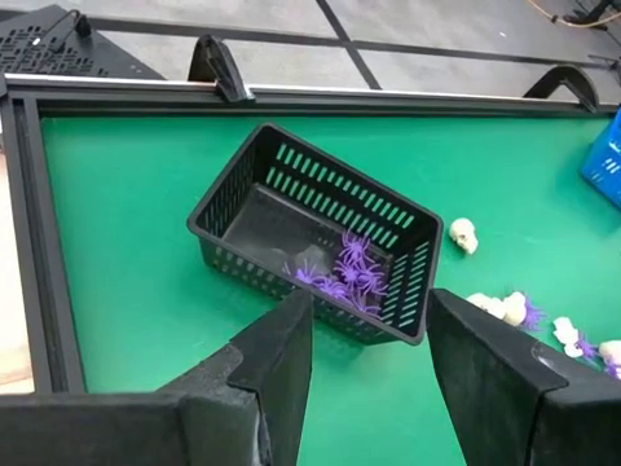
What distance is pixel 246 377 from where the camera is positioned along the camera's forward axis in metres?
0.063

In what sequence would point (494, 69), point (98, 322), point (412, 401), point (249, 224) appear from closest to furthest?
point (98, 322), point (412, 401), point (249, 224), point (494, 69)

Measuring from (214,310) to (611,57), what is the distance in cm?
438.5

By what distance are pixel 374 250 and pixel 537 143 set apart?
0.359m

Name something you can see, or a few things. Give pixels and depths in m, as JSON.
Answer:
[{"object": "black bin", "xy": [316, 236], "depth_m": 0.339}]

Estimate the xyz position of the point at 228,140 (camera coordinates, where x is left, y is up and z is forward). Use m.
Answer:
(0.069, 0.078, 0.359)

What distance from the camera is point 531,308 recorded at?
0.376m

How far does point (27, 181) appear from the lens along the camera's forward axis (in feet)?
0.846

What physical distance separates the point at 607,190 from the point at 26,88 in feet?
2.112

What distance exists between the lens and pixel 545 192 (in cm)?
49.9

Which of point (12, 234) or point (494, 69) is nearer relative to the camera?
point (12, 234)

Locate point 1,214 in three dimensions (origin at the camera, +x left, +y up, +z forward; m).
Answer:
(0.183, 0.011, 0.256)

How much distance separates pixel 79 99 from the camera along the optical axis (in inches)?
12.00

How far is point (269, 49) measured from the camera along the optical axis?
179.3 cm

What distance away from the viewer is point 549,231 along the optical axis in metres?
0.460

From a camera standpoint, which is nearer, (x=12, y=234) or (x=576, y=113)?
(x=12, y=234)

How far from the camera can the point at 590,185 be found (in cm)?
55.0

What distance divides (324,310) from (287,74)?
1.641 metres
